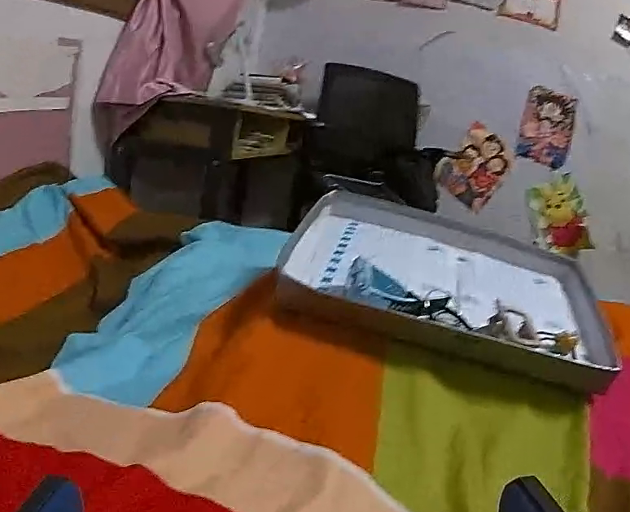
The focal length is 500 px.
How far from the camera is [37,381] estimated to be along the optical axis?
1.147ft

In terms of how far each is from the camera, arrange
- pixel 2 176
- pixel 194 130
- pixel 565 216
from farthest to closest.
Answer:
pixel 565 216 → pixel 194 130 → pixel 2 176

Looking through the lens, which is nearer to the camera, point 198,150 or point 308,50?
point 198,150

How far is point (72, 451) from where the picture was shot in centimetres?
28.9

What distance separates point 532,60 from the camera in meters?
2.061

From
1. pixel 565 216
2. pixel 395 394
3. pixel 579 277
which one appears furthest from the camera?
pixel 565 216

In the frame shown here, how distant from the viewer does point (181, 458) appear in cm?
29.8

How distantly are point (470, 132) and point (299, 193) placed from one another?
2.797 feet

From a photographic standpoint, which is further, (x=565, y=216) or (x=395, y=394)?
(x=565, y=216)

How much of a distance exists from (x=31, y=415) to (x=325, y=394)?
23.3cm

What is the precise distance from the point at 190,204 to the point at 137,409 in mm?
1049

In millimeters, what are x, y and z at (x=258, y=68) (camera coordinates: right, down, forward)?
(-263, -920, 2320)

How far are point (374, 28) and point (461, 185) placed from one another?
2.765ft

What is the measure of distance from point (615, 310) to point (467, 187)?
5.673ft

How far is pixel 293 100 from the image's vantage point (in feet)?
6.646

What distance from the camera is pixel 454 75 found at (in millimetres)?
2160

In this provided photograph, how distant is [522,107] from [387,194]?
0.902 metres

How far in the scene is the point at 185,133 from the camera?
126.2 centimetres

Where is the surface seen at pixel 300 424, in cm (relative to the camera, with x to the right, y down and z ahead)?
(-1.0, 12.5, 35.9)

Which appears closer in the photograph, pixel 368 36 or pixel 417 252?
pixel 417 252

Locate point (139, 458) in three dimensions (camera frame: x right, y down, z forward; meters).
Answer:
(-0.114, 0.129, 0.291)

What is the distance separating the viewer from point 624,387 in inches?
17.70

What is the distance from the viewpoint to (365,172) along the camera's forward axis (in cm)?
192.6
